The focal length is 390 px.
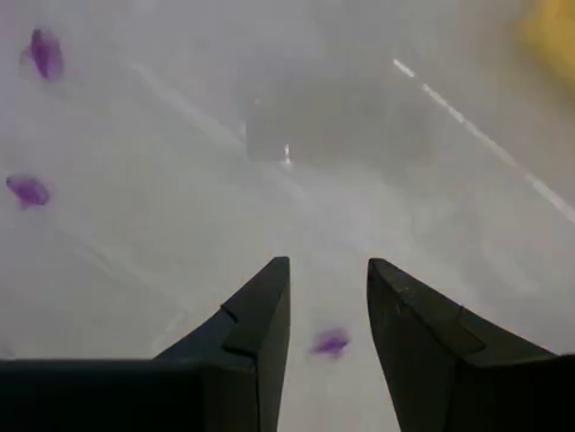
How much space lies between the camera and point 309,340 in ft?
0.818

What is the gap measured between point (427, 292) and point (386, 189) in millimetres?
136

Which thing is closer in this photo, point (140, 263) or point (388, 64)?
point (388, 64)

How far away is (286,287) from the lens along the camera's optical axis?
88 mm

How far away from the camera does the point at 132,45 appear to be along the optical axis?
0.664 feet

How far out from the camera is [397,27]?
18.6cm

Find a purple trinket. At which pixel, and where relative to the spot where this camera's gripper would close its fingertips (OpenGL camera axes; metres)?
(331, 343), offset (0.014, -0.063, -0.140)

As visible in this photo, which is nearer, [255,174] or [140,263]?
[255,174]

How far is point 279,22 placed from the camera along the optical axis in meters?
0.191

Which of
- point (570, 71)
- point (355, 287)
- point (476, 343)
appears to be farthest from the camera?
point (355, 287)

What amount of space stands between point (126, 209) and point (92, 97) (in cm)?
6.4

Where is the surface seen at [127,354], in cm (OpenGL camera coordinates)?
(-10.9, -9.4, -26.8)

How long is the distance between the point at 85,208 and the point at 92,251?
2.8 centimetres

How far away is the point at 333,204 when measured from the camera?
219 millimetres

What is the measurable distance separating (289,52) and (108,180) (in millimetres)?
125

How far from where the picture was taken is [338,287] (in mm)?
235

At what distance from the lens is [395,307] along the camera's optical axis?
0.083 m

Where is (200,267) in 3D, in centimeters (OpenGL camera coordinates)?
(-5.3, -3.1, -24.1)
